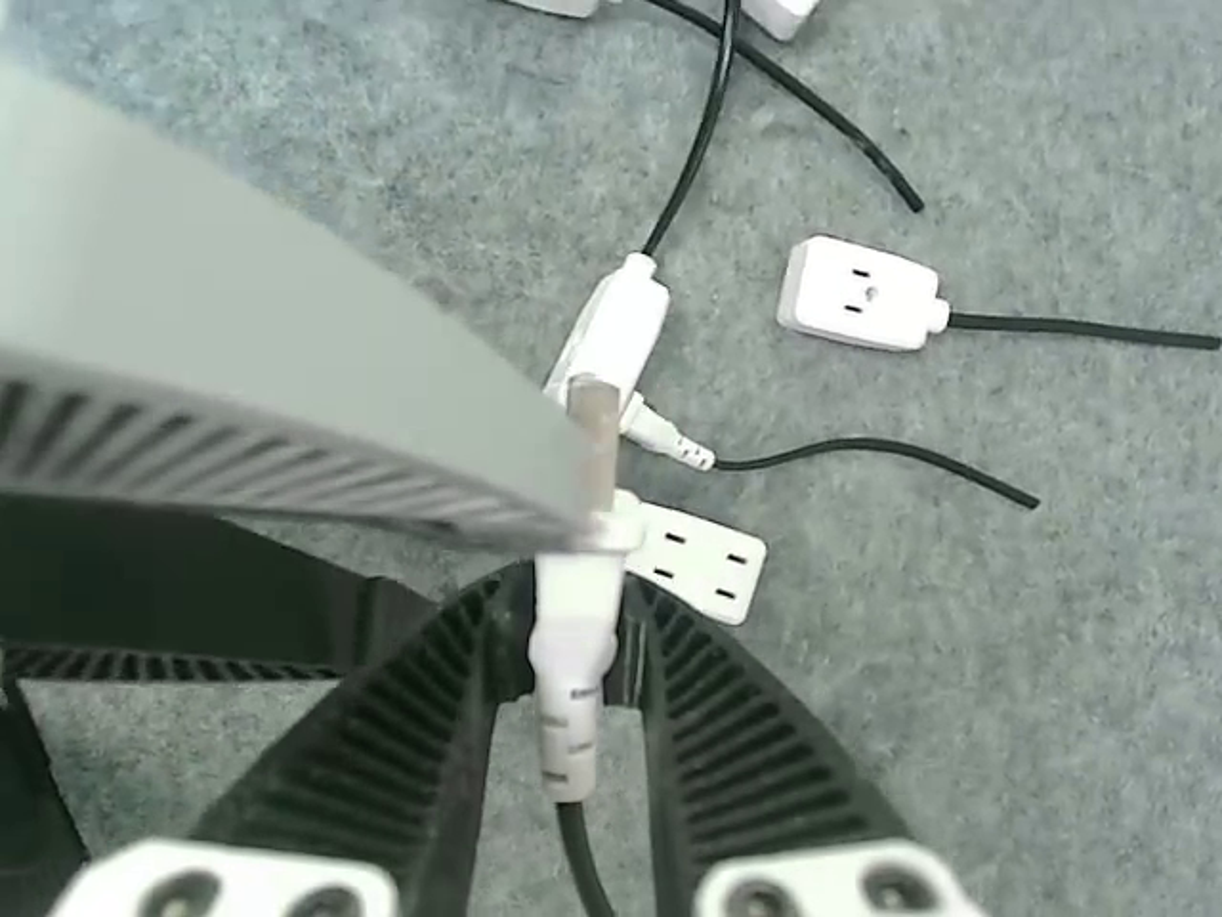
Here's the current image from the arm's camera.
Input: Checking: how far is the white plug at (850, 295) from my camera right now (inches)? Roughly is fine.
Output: That's 11 in.
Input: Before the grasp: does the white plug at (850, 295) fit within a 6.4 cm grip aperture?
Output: Yes
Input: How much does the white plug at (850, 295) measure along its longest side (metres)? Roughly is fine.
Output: About 0.06 m.
